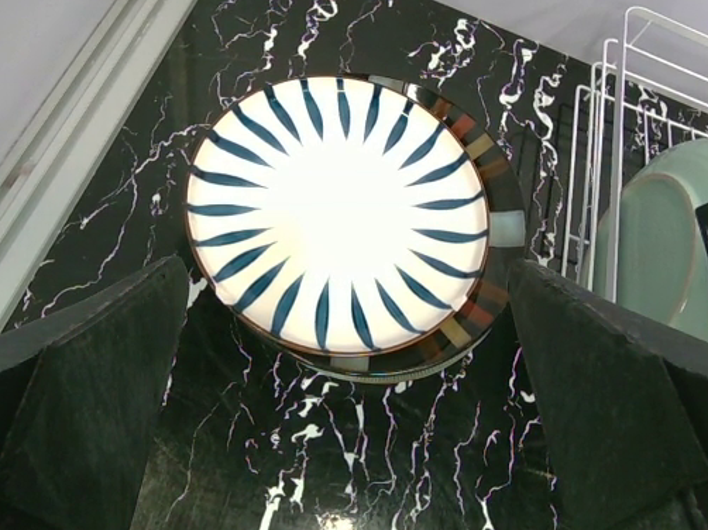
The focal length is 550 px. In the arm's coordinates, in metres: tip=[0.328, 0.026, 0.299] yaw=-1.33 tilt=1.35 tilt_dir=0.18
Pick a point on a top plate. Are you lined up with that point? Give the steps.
Top plate: pixel (339, 212)
Where the gripper would land if lowered vertically: (259, 407)
Gap right in the image ~ 0.034 m
Gap up in the image ~ 0.114 m
Image right, in the arm's axes = (cos(yaw), sin(yaw)) = (cos(-1.33), sin(-1.33)) = (0.238, -0.971)
Image up, in the arm's axes = (-sin(yaw), cos(yaw)) = (0.971, 0.238)
Move = gap right * image right + gap up * image up = 0.034 * (0.238, -0.971) + 0.114 * (0.971, 0.238) = (0.119, -0.006) m
New position = tip + move = (0.328, 0.026) + (0.119, -0.006) = (0.447, 0.020) m
Length of the move = sqrt(0.119**2 + (-0.006)**2) = 0.119 m
Lined up (within 0.02 m)? 0.119 >= 0.02, so no
